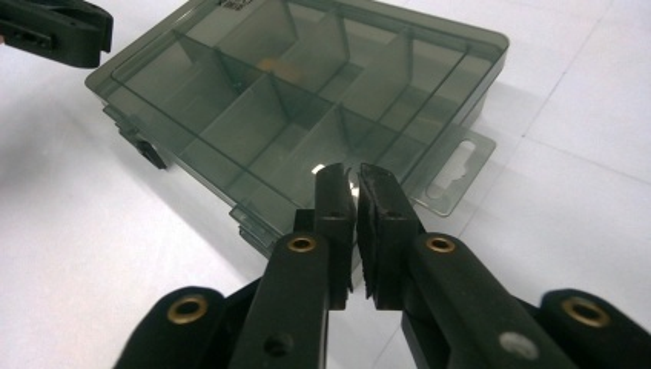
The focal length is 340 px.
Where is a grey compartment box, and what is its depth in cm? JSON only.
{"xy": [269, 88], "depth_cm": 18.2}
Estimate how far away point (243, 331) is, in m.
0.05
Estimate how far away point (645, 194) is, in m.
0.15
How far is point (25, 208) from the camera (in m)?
0.22
